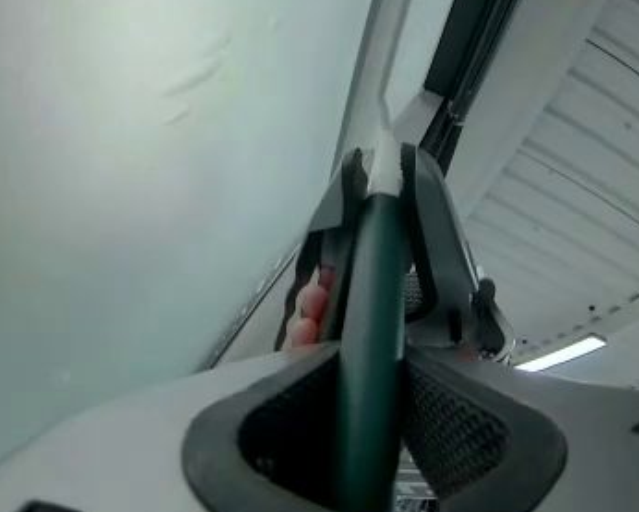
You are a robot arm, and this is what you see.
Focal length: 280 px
Of the two, the spot at pixel 590,202 and the spot at pixel 604,294, the one nearest the camera is the spot at pixel 590,202.
The z-distance from the camera to the spot at pixel 457,61 is 40 cm.
The spot at pixel 353,450 has a depth from the camera of 8 cm.
The z-distance from the camera to the spot at pixel 604,87 is 72 cm.
The 3D distance between the spot at pixel 353,450 and the spot at pixel 604,87 comes to 164 cm.
